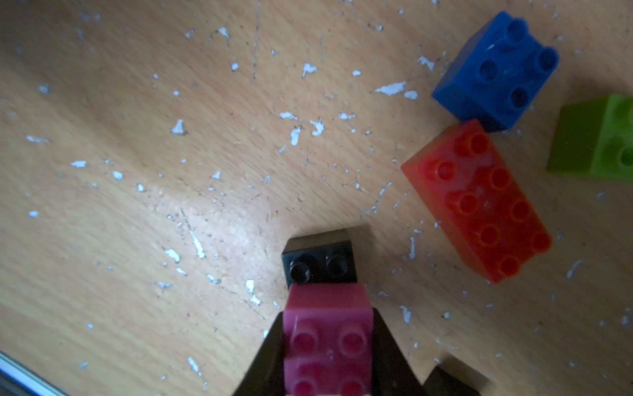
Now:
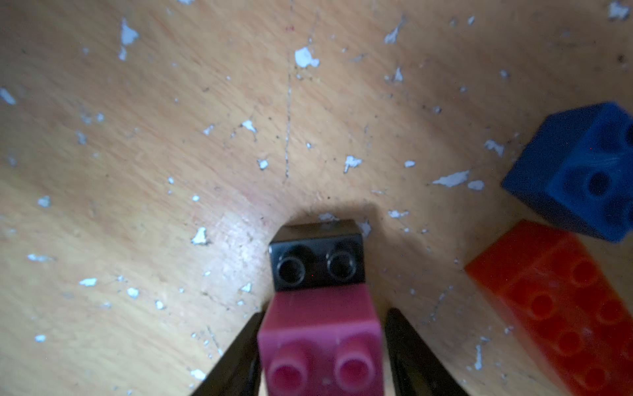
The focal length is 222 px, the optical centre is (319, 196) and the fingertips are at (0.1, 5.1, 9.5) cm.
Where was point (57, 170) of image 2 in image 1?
[58, 61]
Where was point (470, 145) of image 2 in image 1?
[406, 59]
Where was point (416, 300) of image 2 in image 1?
[360, 193]
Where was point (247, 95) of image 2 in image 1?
[222, 6]
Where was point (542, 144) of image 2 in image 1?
[460, 56]
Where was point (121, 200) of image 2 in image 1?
[112, 91]
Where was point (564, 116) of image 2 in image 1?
[477, 33]
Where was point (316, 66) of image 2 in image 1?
out of view
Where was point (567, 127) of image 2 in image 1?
[476, 39]
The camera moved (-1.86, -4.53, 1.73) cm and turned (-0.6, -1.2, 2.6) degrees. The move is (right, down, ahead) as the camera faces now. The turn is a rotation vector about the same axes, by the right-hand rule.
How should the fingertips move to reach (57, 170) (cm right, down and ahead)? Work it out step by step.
Match in image 1: (58, 61)
Lens distortion: small, but non-square pixels can throw off triangulation
Depth ≈ 9.0 cm
Right of the camera = (x - centre x) * depth / focal length = (57 - 319) * 9.0 / 222 = -10.6 cm
Down from the camera = (y - centre y) * depth / focal length = (170 - 196) * 9.0 / 222 = -1.1 cm
From the fingertips = (right, down, depth) - fingertips = (-10.6, -1.1, 9.0) - (0.1, 5.1, 9.5) = (-10.7, -6.2, -0.5) cm
Between the fingers? no
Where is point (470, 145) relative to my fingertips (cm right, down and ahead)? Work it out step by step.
Match in image 1: (406, 59)
Lens distortion: small
With the camera's turn undone = (406, 59) rotated by (0.6, 1.2, -2.6) degrees = (406, 51)
Parallax in y = 51 - 145 = -94 px
Pixels from centre = 51 - 196 = -145 px
Depth = (focal length * move down - pixels from centre * move ahead) / parallax = (222 * (-4.53) - (-145) * 1.73) / (-94) = (-1005.66 - (-250.85)) / (-94) = -754.81 / (-94) = 8.0 cm
Right of the camera ≈ 5.5 cm
Down from the camera ≈ -1.7 cm
From the fingertips = (right, down, depth) - fingertips = (5.5, -1.7, 8.0) - (0.1, 5.1, 9.5) = (5.4, -6.8, -1.5) cm
Between the fingers? no
